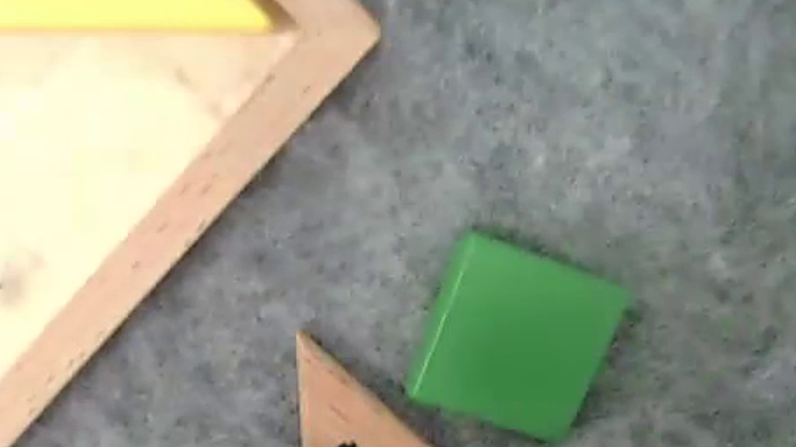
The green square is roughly 0.04 metres across.
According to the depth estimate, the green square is 0.16 metres from the camera.
